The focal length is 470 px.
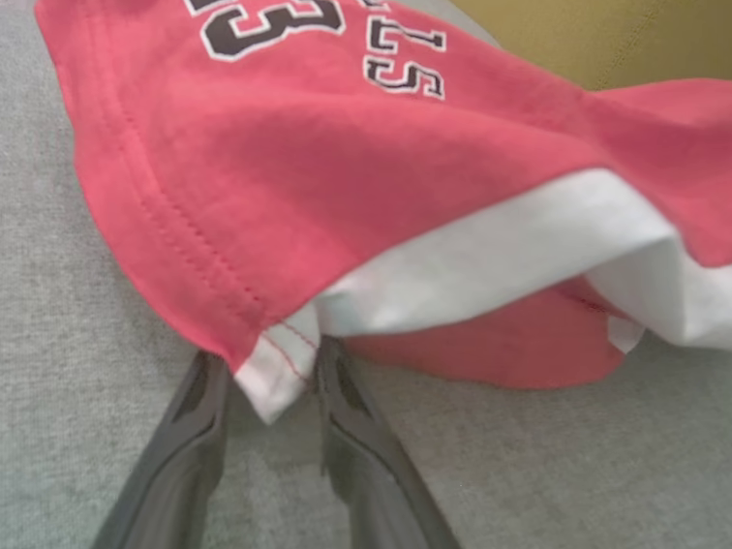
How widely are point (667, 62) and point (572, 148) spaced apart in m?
0.711

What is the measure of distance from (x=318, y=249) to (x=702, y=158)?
0.154 meters

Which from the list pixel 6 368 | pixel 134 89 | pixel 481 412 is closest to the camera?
pixel 6 368

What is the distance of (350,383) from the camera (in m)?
0.087

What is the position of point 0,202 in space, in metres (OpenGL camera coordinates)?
(-0.097, 0.020, -0.112)

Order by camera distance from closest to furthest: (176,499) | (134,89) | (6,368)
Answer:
(176,499) < (6,368) < (134,89)

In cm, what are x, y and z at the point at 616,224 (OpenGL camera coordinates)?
(4.0, 0.8, -8.6)

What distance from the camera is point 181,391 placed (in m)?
0.080

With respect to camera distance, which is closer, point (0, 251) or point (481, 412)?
point (0, 251)

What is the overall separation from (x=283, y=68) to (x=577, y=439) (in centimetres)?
11.9

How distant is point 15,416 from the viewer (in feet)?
0.255

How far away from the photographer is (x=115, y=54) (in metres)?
0.111

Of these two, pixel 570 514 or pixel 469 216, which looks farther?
pixel 570 514

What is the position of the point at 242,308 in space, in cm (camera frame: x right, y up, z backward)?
(-2.3, -0.6, -8.8)

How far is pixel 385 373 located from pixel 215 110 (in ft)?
0.242

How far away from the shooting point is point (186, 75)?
0.322 ft

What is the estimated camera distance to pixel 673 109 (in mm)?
183

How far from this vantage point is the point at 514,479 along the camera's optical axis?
118 millimetres

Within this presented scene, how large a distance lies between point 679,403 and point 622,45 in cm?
62.1

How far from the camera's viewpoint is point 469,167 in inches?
3.41

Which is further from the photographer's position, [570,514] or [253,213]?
[570,514]

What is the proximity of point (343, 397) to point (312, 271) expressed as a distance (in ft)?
0.078

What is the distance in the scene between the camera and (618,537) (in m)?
0.120
